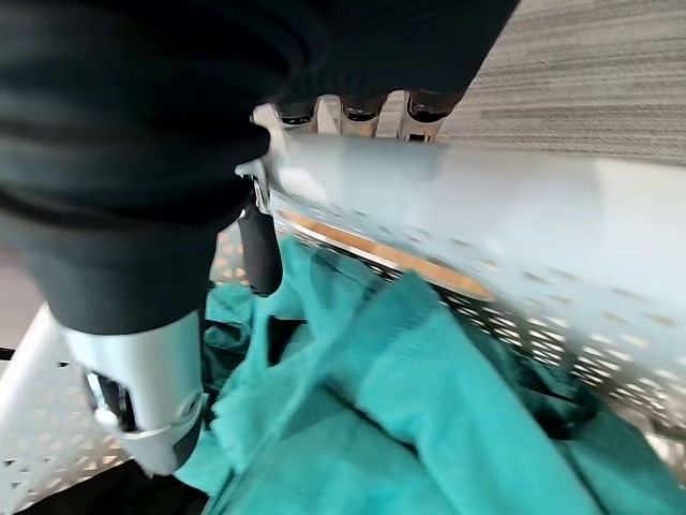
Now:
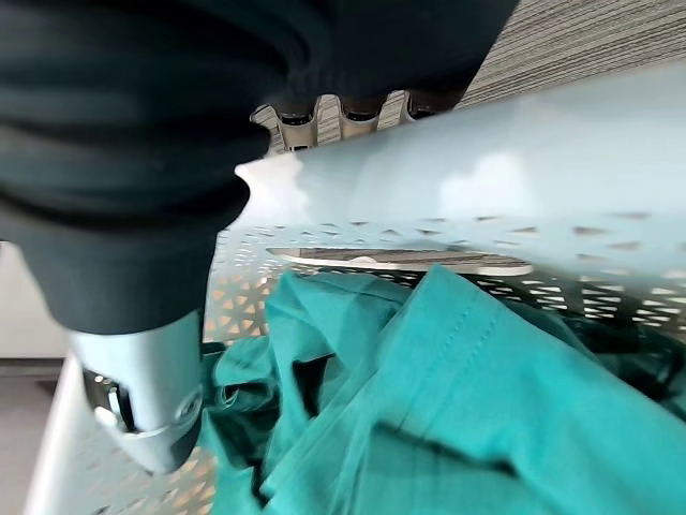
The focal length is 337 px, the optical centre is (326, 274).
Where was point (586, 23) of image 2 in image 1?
[668, 79]
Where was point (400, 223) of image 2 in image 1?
moved
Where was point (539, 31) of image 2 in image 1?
[621, 72]
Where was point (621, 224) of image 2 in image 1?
moved
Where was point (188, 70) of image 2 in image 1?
on the gripper
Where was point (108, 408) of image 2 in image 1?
on the gripper
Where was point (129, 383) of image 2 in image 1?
on the gripper
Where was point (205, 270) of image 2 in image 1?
on the gripper
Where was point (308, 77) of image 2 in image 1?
on the gripper
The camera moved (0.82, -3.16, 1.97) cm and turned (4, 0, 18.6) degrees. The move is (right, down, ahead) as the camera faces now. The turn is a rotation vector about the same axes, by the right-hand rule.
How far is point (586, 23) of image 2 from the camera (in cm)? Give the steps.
Same point in image 1: (668, 79)
Lens distortion: small
Without the rotation = (668, 79) rotated by (-4, 0, -18.6) degrees = (579, 16)
Parallax in x = 579 - 586 = -7 px, too small to triangulate
Depth ~ 55.2 cm
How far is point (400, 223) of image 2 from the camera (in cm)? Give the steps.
Same point in image 1: it moved, so can't triangulate
Depth ~ 10.0 cm
